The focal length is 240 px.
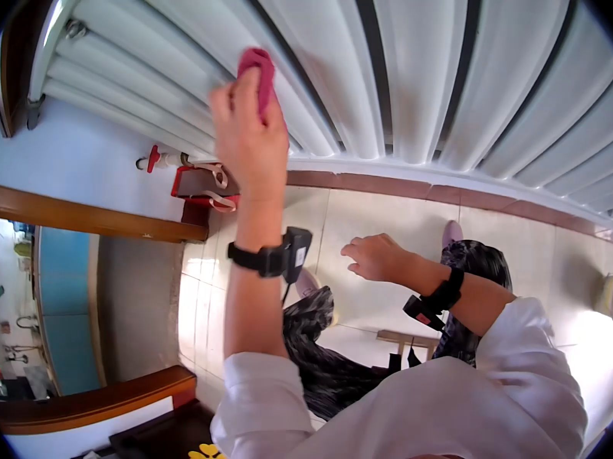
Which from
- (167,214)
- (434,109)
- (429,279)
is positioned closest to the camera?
(434,109)

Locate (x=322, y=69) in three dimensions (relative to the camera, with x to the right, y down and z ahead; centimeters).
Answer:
(1.7, -16.3, 20.0)

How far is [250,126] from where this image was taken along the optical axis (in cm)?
18.4

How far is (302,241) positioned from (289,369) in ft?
0.54

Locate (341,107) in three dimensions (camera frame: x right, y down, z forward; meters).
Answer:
(0.045, -0.156, 0.270)

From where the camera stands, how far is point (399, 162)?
15.39 inches

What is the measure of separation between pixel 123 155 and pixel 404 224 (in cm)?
105.3

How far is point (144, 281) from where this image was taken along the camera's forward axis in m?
1.26

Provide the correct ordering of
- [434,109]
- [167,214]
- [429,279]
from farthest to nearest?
[167,214]
[429,279]
[434,109]

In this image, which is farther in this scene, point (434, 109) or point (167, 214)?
point (167, 214)

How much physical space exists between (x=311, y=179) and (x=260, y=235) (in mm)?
714

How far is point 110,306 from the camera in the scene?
58.88 inches

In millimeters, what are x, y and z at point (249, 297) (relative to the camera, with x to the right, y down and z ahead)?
(-63, 77, 251)

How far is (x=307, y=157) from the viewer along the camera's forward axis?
45.7 cm

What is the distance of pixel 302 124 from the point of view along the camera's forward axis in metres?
0.40

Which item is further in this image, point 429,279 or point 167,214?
point 167,214

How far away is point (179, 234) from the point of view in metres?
1.01

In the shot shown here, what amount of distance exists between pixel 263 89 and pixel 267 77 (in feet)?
0.04

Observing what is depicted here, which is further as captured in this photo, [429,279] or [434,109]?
[429,279]

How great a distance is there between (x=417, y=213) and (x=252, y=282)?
2.265 ft

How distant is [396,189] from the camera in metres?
0.75

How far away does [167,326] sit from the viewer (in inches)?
45.26

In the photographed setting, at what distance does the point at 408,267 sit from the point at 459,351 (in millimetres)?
218
